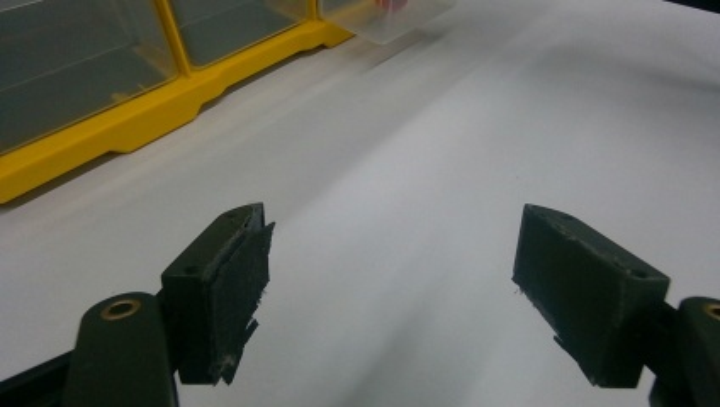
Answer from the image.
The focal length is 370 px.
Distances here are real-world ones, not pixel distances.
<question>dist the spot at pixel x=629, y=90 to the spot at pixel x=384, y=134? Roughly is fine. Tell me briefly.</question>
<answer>I get 9 inches.</answer>
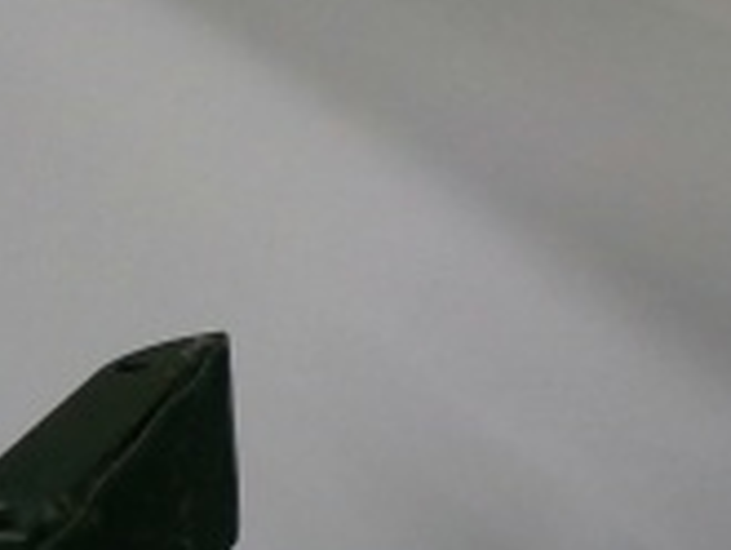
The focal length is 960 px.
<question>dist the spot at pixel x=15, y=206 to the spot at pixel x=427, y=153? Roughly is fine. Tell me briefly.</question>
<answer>I get 4 inches.</answer>
